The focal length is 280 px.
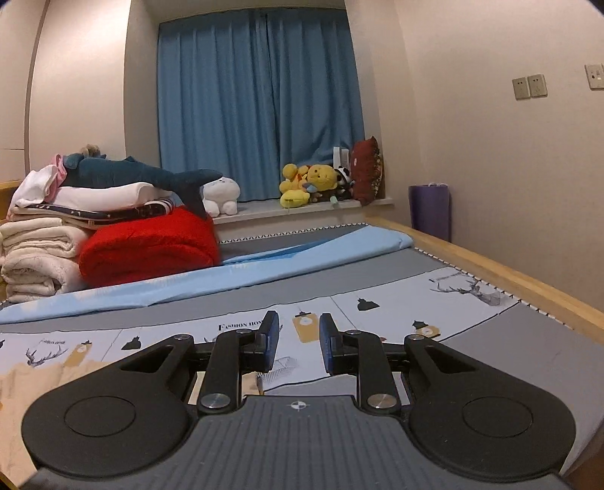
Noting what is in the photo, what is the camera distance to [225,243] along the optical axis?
1.438 metres

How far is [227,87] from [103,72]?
39.22 inches

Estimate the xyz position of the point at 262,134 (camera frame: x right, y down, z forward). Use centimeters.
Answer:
(-29.4, -90.7, 201.4)

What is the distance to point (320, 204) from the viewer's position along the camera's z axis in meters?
1.544

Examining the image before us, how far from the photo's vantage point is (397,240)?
1.070 m

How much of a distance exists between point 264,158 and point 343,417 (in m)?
2.178

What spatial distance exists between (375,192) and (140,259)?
1227 millimetres

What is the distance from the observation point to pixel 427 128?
4.464ft

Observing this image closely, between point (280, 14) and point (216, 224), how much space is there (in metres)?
1.887

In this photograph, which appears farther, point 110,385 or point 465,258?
point 465,258

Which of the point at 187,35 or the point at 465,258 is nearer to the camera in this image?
the point at 465,258

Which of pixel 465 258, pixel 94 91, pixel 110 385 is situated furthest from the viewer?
pixel 94 91

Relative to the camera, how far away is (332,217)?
1.559 meters

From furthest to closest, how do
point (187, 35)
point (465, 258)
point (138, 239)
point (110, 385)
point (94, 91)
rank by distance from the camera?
1. point (187, 35)
2. point (94, 91)
3. point (138, 239)
4. point (465, 258)
5. point (110, 385)

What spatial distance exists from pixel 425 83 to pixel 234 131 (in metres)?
1.413

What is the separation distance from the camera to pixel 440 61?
42.32 inches

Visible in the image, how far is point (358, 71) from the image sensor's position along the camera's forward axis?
5.085 feet

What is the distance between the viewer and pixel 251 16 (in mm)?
1717

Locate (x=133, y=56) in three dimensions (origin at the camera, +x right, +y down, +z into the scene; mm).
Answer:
(-1094, -1281, 1253)

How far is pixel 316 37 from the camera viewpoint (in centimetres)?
182.7

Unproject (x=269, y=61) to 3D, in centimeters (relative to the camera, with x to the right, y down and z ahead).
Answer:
(-25.5, -152.7, 186.9)

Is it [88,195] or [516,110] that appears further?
[88,195]

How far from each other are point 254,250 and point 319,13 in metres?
2.121
